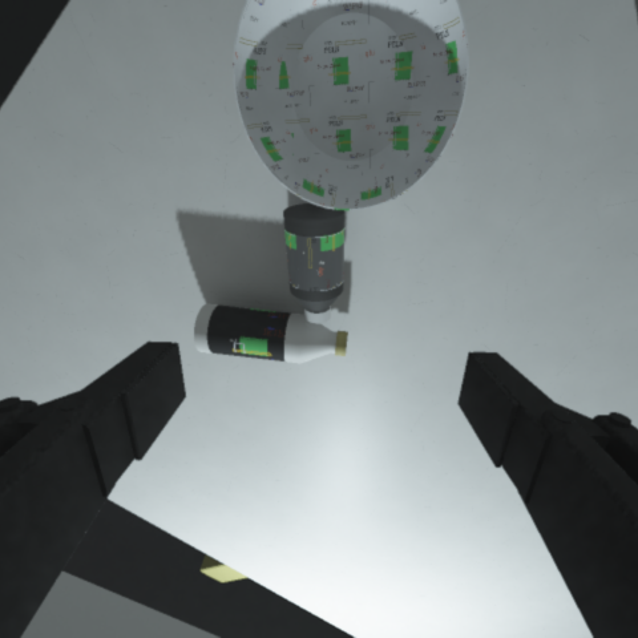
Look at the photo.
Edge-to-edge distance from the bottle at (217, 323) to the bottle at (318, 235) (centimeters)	0.5 centimetres
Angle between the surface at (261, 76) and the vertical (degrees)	28°
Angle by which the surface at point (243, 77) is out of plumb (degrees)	8°
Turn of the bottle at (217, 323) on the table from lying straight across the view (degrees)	3°
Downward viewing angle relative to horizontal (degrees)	55°
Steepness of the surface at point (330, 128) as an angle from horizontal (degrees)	0°
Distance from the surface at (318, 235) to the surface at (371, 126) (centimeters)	10.5 centimetres
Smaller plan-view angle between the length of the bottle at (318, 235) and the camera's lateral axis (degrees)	88°
